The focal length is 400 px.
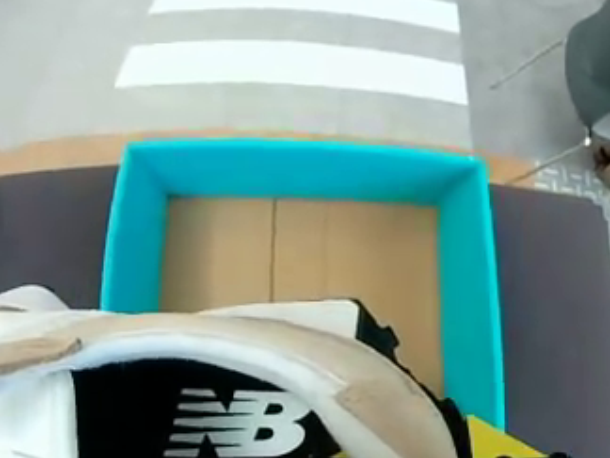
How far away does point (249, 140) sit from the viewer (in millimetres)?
375

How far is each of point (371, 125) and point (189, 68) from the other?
787 millimetres

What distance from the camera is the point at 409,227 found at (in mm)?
496

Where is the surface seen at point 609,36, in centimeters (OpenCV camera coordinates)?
(79.1, -59.5, 78.8)

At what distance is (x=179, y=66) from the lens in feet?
4.89

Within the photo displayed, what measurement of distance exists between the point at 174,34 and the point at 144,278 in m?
1.50

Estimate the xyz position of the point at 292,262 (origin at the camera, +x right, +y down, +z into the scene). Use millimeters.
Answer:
(-15, 40, 480)

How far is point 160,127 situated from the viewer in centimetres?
141.0

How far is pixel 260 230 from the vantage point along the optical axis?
1.606ft

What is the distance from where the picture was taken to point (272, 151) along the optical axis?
0.39 m

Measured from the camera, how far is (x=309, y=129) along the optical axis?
4.654 ft

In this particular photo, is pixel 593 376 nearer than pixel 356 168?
No

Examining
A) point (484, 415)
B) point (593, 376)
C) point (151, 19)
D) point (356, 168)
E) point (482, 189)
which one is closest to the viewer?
point (484, 415)

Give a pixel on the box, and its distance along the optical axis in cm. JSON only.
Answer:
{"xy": [304, 253], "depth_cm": 48.3}

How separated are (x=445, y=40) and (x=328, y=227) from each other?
150.3 cm

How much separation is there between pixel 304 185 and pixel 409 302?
0.627 ft

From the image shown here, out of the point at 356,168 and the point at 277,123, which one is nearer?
the point at 356,168

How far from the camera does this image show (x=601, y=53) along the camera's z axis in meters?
0.84
